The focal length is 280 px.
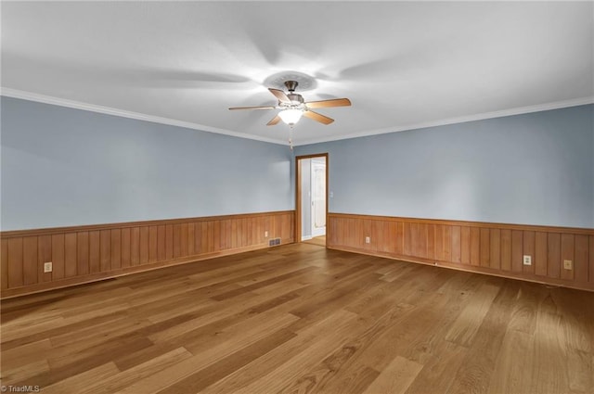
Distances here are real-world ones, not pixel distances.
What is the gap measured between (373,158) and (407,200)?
1.01 metres

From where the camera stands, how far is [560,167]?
3586 mm

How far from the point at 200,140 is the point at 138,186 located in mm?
1312

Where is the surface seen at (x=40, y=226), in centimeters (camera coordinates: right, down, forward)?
(-312, 36, 340)

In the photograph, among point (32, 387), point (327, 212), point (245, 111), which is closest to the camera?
point (32, 387)

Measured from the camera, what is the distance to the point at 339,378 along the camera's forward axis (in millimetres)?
1830

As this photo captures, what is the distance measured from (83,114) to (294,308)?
3671 mm

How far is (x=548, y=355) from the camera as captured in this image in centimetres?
208

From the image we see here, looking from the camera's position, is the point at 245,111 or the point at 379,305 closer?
the point at 379,305

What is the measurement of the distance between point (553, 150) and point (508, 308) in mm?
2211

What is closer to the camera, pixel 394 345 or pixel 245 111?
pixel 394 345

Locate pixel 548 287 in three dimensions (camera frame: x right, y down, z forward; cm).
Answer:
(320, 116, 355)

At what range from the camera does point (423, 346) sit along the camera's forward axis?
2.21 metres

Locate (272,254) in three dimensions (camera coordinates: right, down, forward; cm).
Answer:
(-47, 111, 536)

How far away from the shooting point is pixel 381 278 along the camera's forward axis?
391 cm

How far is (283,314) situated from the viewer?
2.75 meters

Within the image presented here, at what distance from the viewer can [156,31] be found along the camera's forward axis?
200 centimetres

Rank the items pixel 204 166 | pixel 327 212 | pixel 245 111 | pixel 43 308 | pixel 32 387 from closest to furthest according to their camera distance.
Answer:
1. pixel 32 387
2. pixel 43 308
3. pixel 245 111
4. pixel 204 166
5. pixel 327 212

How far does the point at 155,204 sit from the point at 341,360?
3.64 meters

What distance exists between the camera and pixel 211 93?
3.22 m

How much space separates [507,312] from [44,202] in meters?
5.37

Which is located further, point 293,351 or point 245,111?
point 245,111

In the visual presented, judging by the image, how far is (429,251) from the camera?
468 centimetres
